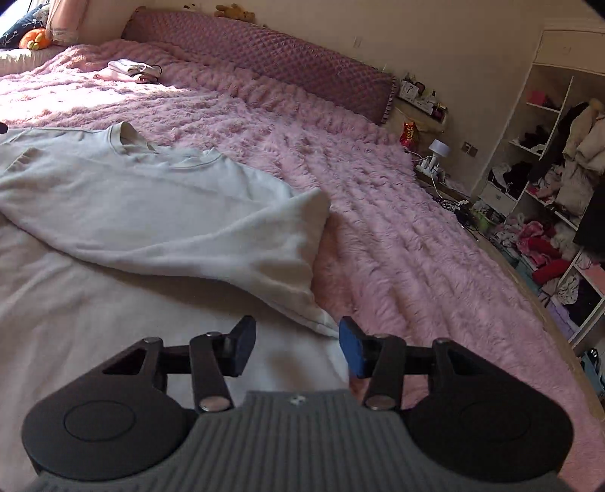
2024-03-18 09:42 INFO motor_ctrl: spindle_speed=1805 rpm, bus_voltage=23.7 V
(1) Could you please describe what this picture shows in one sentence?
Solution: A black gripper is held over a pale sweatshirt laid out on a bed with a fluffy pink cover, with open shelves full of clothes on the right.
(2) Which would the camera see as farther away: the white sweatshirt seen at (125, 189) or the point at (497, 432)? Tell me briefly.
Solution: It's the white sweatshirt seen at (125, 189).
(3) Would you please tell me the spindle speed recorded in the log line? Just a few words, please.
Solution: It's 1805 rpm.
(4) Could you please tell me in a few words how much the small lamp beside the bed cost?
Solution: I can't tell that from a photo.
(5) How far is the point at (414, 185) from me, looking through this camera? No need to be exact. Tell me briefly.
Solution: The camera is 91 centimetres from the point at (414, 185).
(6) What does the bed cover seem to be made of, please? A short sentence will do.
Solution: It seems to be made of a soft, fluffy plush fabric.
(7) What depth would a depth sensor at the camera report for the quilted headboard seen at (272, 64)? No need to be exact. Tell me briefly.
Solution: The depth is 155 centimetres.
